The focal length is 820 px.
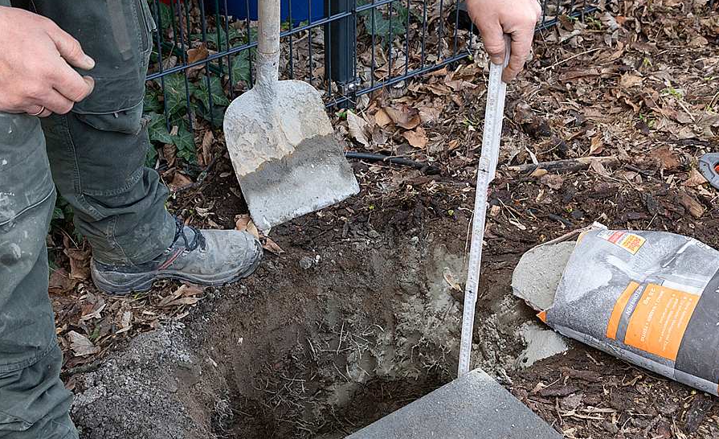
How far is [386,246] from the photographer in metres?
2.92

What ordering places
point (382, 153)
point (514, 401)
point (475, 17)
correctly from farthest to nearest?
point (382, 153) > point (514, 401) > point (475, 17)

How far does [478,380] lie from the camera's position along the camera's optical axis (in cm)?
227

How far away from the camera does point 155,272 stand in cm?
267

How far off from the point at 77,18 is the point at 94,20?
0.04 meters

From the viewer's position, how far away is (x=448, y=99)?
3682mm

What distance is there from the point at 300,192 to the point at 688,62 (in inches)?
84.5

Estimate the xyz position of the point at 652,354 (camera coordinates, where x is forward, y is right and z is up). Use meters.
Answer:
(2.25, 0.81, -0.37)

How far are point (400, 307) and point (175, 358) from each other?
0.82m

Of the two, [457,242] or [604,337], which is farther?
[457,242]

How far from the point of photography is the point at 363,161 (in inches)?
131

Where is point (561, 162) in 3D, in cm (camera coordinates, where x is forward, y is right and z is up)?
(325, 80, 23)

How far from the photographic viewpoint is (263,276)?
277 centimetres

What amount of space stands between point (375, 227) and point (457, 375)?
0.64m

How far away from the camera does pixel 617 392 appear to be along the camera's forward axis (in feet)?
7.52

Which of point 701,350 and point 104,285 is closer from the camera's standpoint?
point 701,350

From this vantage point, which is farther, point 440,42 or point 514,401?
point 440,42

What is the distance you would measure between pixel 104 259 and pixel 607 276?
5.12ft

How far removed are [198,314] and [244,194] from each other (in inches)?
21.1

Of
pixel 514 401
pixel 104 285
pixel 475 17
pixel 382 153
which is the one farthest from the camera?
pixel 382 153

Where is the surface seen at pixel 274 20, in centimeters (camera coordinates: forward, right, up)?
(273, -28, 66)

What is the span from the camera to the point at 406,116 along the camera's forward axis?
356cm

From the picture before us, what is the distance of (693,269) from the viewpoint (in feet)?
7.68
